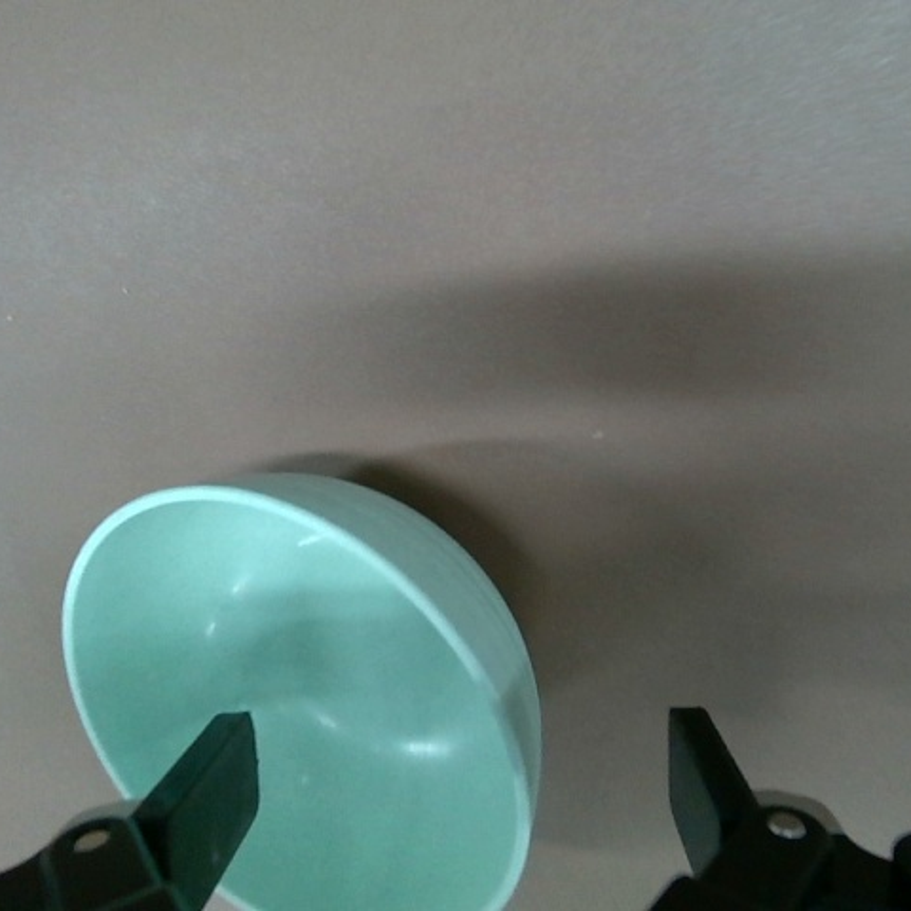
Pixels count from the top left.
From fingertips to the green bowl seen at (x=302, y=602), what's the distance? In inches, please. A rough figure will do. around 3 in
